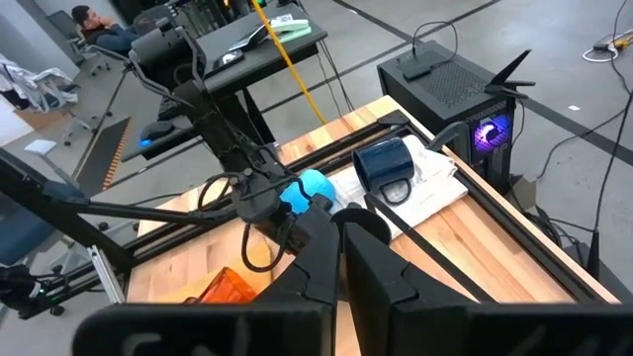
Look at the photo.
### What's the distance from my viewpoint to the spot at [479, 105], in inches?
38.4 inches

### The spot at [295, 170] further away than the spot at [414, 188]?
Yes

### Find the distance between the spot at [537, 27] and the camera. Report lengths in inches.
92.7 inches

